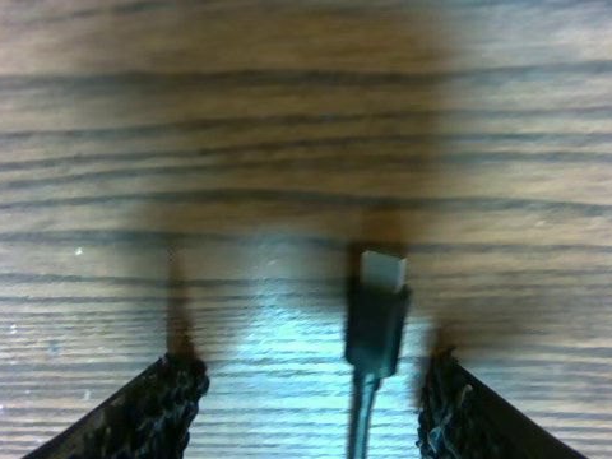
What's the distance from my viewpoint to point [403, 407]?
I'd say 4.0 in.
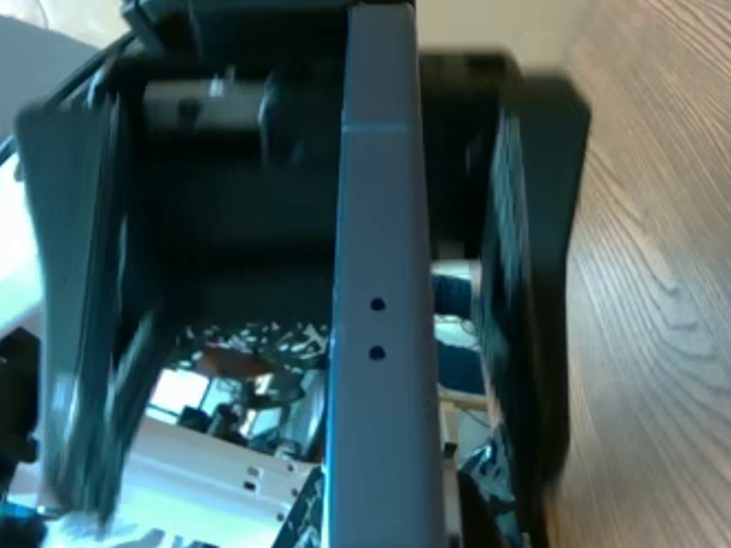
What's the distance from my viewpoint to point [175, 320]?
I'd say 6.9 in.
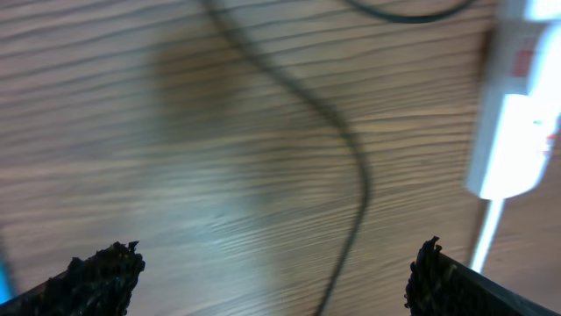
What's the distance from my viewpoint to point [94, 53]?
I'd say 6.7 in.
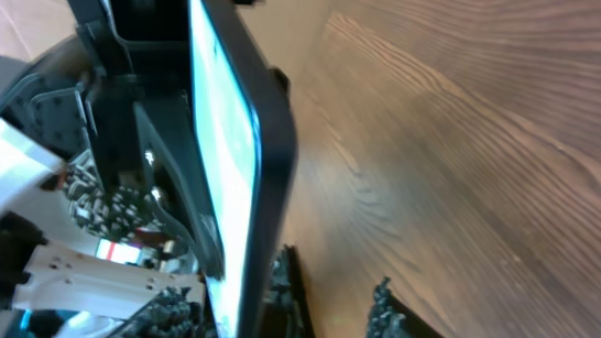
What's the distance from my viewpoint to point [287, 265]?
I'd say 23.6 in.
